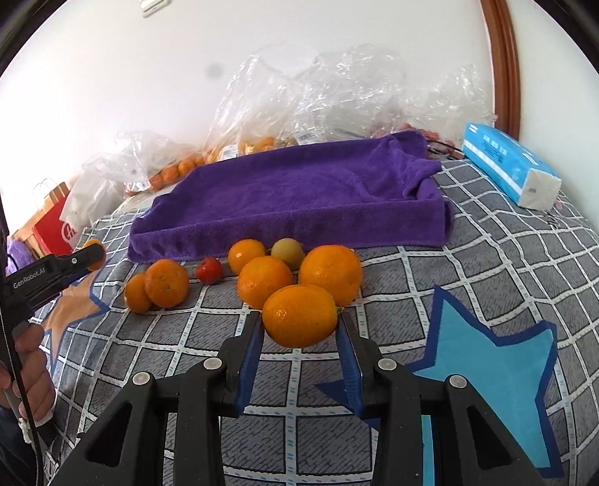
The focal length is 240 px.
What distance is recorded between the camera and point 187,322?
0.17 metres

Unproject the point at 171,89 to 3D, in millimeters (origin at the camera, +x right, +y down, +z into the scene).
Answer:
(-314, -386, 448)

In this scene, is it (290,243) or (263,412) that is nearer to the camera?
(263,412)

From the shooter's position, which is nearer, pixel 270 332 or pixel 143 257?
pixel 270 332

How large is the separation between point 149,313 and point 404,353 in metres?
0.21

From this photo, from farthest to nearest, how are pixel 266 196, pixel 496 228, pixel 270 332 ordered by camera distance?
pixel 266 196
pixel 496 228
pixel 270 332

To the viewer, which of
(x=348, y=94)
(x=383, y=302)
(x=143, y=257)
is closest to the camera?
(x=383, y=302)

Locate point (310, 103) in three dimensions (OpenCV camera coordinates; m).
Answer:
(0.020, -0.246, 0.374)

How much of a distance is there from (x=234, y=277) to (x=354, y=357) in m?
0.15

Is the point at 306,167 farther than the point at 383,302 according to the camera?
Yes

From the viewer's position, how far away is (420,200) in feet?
0.59

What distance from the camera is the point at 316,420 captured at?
97 mm

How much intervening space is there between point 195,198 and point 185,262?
14.5 centimetres

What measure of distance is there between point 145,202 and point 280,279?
0.41m

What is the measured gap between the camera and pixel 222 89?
454 mm

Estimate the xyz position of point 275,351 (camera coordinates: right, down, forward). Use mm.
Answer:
(-15, 67, 139)

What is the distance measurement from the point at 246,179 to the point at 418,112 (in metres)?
0.35

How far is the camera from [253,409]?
10.7 cm

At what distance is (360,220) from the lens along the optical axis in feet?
0.63

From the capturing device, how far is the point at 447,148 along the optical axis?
33.9 centimetres

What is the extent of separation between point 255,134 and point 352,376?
45.6 centimetres

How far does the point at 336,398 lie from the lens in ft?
0.35

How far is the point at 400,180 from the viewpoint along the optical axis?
0.26 meters
